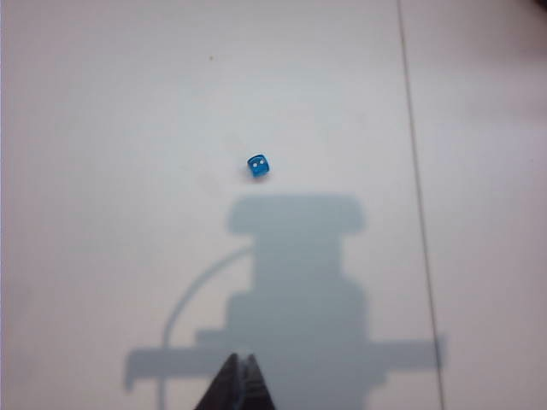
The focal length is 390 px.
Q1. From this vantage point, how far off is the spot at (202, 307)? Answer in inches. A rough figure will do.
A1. Roughly 9 in.

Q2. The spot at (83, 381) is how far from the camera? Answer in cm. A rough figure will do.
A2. Roughly 23 cm.

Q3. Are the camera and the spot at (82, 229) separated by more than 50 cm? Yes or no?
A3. No.

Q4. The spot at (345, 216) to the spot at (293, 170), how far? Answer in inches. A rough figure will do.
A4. Roughly 2 in.

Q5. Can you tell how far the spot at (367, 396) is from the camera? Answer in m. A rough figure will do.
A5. Roughly 0.24 m.

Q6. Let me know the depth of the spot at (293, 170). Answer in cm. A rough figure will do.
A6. Roughly 27 cm.

